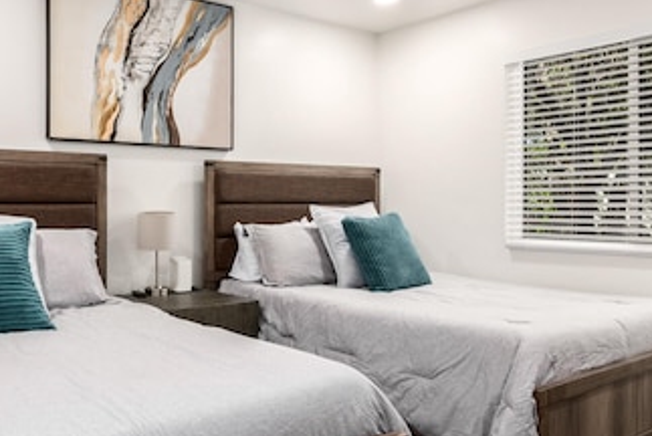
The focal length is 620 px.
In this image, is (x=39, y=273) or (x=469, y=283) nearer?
(x=39, y=273)

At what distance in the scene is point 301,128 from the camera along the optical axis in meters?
4.54

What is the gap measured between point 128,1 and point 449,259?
2.83m

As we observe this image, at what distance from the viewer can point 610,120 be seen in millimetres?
3995

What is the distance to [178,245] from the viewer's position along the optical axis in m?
3.81

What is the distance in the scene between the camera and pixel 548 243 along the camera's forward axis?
13.7 feet

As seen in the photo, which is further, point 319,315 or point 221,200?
point 221,200

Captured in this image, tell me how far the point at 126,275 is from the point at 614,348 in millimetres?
2454

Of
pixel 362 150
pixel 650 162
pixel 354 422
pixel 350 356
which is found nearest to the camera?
pixel 354 422

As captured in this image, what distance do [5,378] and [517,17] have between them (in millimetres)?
3849

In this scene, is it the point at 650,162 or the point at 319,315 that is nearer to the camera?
the point at 319,315

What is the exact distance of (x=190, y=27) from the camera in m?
3.81

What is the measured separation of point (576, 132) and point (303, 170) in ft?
5.56

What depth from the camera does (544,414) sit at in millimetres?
2473

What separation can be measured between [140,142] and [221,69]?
781 mm

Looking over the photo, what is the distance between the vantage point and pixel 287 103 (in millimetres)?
4451

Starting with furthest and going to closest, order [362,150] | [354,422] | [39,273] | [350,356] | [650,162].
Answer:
[362,150], [650,162], [350,356], [39,273], [354,422]

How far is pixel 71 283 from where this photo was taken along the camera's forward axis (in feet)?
8.55

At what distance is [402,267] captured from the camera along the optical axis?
144 inches

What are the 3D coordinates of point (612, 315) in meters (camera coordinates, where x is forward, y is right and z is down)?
(3.03, 1.22, 0.43)

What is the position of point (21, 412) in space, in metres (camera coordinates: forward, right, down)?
(1.32, -0.70, 0.45)

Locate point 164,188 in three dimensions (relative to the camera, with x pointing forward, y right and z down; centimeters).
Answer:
(374, -101, -18)

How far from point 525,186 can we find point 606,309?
4.41 ft
